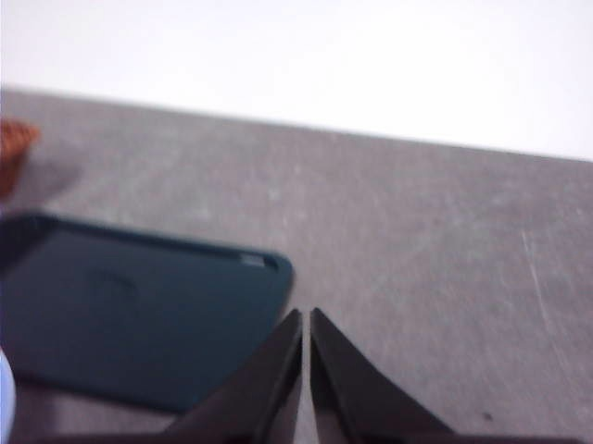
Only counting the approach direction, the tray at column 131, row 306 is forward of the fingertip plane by 15.6 centimetres.
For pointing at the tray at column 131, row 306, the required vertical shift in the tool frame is down.
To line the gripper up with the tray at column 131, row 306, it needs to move 12.5 centimetres left.
